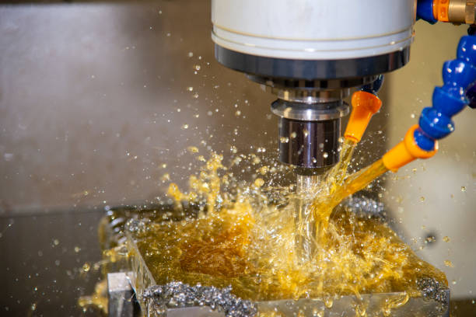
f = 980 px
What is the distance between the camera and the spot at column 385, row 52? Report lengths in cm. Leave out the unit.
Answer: 71.0
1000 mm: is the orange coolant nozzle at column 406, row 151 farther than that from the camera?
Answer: No.
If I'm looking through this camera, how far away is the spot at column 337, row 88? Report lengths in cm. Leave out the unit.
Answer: 73.1
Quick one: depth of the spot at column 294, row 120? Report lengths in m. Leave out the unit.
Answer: 0.754
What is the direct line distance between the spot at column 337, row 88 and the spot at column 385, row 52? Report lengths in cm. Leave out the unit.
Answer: 4.6
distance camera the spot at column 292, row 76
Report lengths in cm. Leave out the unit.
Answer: 70.6
